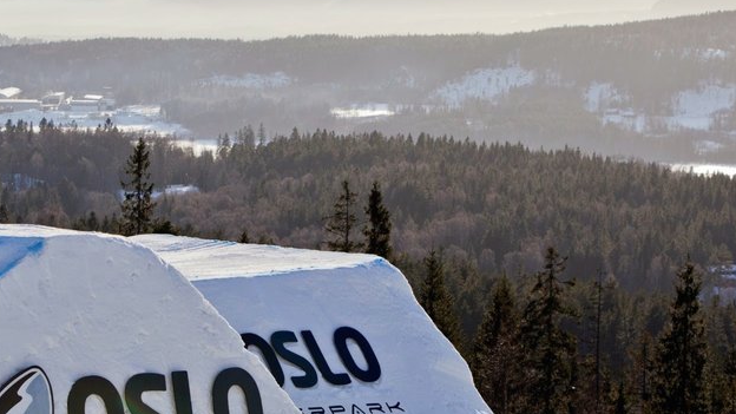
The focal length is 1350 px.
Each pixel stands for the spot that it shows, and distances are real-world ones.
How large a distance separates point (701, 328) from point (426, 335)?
121 feet

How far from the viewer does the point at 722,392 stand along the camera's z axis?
61.9 metres

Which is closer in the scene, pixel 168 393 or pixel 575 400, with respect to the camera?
pixel 168 393

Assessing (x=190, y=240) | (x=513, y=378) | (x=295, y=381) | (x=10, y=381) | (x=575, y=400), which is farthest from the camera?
(x=575, y=400)

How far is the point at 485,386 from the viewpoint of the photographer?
182 feet

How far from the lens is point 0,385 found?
1205 cm

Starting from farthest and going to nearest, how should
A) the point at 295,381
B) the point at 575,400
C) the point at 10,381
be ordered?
the point at 575,400 → the point at 295,381 → the point at 10,381

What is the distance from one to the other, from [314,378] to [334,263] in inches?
126

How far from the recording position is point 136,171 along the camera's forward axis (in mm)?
65807

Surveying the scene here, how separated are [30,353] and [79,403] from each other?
2.15ft

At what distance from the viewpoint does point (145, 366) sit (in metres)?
13.0

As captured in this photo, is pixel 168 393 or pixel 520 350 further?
pixel 520 350

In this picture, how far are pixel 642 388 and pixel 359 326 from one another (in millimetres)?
58372

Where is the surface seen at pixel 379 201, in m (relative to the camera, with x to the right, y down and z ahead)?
(0.52, -0.27, 62.63)

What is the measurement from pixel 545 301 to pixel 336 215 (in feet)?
34.0

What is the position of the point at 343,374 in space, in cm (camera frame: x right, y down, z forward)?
(-41, 281, 2259)

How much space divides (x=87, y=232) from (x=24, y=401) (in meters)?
1.82

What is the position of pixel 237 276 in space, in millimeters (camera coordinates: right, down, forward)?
(-2181, 1166, 22547)

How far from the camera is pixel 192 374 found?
522 inches

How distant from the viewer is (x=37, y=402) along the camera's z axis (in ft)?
40.0

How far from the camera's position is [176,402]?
1305 cm

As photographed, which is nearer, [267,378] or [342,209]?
[267,378]

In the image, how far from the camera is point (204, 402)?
43.3 ft
